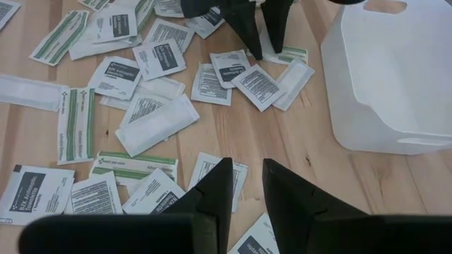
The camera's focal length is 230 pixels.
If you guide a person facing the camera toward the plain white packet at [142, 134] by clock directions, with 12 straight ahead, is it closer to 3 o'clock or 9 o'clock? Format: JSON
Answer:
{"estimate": "3 o'clock"}
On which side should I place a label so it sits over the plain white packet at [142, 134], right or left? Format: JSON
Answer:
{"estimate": "left"}
